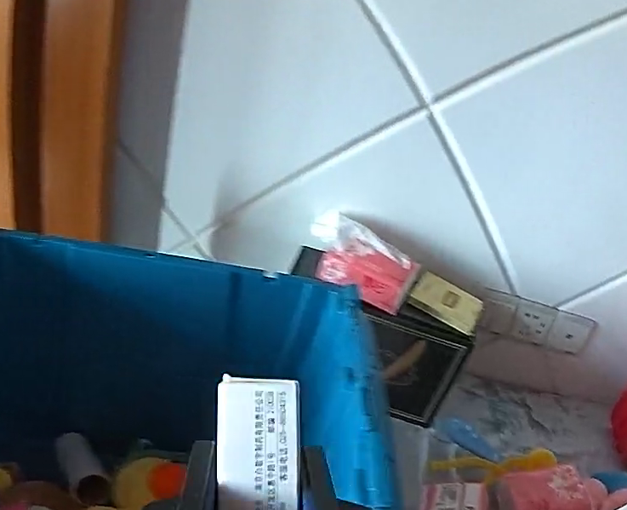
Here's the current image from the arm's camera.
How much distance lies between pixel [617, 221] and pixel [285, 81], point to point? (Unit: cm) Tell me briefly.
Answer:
Best guess: 58.8 cm.
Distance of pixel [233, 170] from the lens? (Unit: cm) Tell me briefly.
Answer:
Roughly 78.7 cm from the viewpoint.
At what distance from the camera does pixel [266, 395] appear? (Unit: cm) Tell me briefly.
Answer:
Somewhere near 13.0 cm.
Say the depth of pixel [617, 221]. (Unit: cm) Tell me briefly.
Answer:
78.9 cm or so.
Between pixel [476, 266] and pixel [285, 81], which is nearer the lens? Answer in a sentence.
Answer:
Pixel [285, 81] is closest.
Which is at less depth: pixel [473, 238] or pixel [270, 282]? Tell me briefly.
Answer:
Pixel [270, 282], by the look of it.
